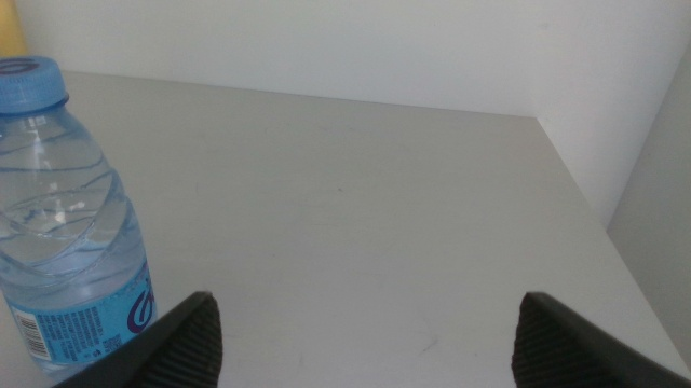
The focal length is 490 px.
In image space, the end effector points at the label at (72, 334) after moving down.
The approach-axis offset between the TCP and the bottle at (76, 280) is 3.3 in.
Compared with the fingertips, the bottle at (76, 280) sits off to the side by 4.8 in left.
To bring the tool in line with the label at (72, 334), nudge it left.
